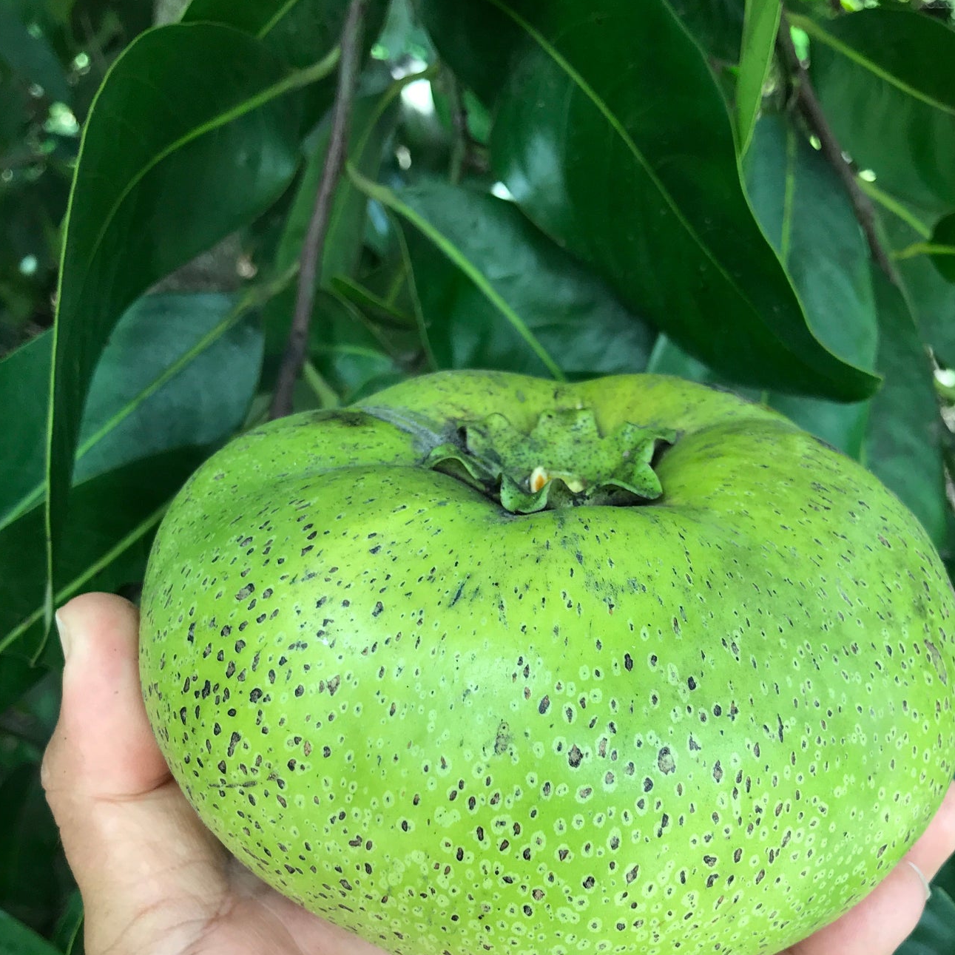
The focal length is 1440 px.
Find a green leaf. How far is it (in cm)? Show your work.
Position in the image: (161, 193)
Opposite edges: (52, 547), (238, 34)
Size in the image = √((238 - 52)² + (547 - 34)²) = 546 px
Real size ≈ 10.5 cm
Depth = focal length × real size / size in the image = 1440 × 10.5 / 546 = 27.7 cm
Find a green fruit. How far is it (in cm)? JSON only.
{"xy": [553, 675], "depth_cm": 20.2}
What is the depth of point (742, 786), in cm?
20.4
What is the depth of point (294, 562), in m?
0.213
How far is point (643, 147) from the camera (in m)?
0.284
